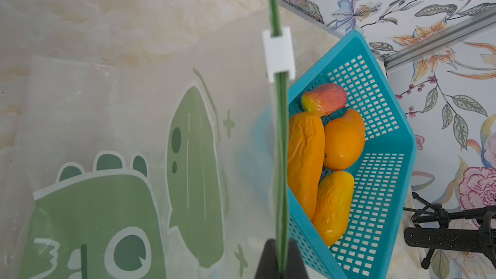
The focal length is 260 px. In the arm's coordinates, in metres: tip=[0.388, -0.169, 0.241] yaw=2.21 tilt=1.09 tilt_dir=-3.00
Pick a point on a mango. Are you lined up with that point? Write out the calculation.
Mango: at (325, 100)
Going straight down, the gripper lands at: (122, 242)
Offset right in the picture ≈ 0.260 m
Offset up in the picture ≈ 0.207 m
Picture right, in the arm's axes = (cos(yaw), sin(yaw)) = (cos(2.21), sin(2.21)) = (-0.597, 0.803)
Picture up, in the arm's axes = (-sin(yaw), cos(yaw)) = (-0.803, -0.597)
Move = offset right * picture right + offset up * picture up = 0.260 * (-0.597, 0.803) + 0.207 * (-0.803, -0.597) = (-0.321, 0.085) m
Target = tip + move = (0.388, -0.169) + (-0.321, 0.085) = (0.067, -0.084) m
Length of the move = sqrt((-0.321)^2 + 0.085^2) = 0.332 m
Lined up (within 0.02 m)? 0.332 >= 0.02, so no
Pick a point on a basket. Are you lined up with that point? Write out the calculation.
Basket: at (353, 262)
Going straight down, the gripper lands at: (122, 242)
Offset right in the picture ≈ 0.290 m
Offset up in the picture ≈ -0.029 m
Picture right, in the arm's axes = (cos(yaw), sin(yaw)) = (cos(2.21), sin(2.21)) = (-0.597, 0.803)
Picture up, in the arm's axes = (-sin(yaw), cos(yaw)) = (-0.803, -0.597)
Move = offset right * picture right + offset up * picture up = 0.290 * (-0.597, 0.803) + (-0.029) * (-0.803, -0.597) = (-0.150, 0.250) m
Target = tip + move = (0.388, -0.169) + (-0.150, 0.250) = (0.238, 0.081) m
Length of the move = sqrt((-0.150)^2 + 0.250^2) = 0.292 m
Lined up (within 0.02 m)? 0.292 >= 0.02, so no
